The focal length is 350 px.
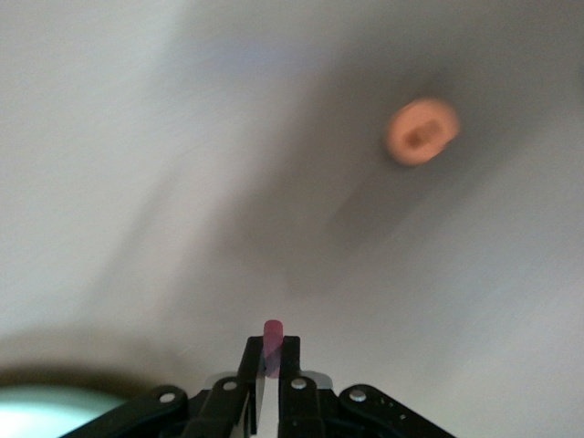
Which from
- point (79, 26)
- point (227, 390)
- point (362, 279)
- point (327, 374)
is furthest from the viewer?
point (327, 374)

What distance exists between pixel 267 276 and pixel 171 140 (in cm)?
8.3

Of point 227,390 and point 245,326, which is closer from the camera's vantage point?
point 227,390

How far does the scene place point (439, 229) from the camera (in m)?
0.184

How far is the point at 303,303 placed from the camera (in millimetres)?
199

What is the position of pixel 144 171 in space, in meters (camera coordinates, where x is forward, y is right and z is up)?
(0.160, -0.068, 0.024)

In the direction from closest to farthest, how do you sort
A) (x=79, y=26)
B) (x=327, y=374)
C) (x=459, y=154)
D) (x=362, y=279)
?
(x=79, y=26), (x=459, y=154), (x=362, y=279), (x=327, y=374)

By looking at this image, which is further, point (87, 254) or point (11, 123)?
point (87, 254)

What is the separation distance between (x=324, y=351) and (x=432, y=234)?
97 millimetres

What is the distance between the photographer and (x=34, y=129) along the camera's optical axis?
0.490 ft

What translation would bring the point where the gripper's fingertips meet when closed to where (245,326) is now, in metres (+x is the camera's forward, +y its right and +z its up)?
(0.040, -0.018, 0.003)

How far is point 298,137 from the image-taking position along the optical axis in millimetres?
159

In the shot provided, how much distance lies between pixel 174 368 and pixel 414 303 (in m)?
0.149

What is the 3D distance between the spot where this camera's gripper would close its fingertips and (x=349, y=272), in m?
0.060

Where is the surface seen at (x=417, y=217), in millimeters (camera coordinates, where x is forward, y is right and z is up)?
(180, 63, 3)

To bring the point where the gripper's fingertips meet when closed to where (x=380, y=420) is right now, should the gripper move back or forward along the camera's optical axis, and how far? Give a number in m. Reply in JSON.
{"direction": "back", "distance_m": 0.067}

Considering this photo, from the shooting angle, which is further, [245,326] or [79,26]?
[245,326]

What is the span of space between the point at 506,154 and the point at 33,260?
0.786ft

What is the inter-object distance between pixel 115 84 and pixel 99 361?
15.9 centimetres

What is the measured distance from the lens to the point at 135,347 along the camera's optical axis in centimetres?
20.4

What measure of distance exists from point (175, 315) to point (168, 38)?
5.45 inches

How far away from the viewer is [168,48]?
140mm

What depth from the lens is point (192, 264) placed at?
0.183m

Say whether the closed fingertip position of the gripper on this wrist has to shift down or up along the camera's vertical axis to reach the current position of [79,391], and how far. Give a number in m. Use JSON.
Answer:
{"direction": "down", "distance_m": 0.036}

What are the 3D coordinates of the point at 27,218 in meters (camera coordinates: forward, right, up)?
(0.167, -0.127, 0.002)

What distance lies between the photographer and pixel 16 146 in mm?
152

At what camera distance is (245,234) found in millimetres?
178
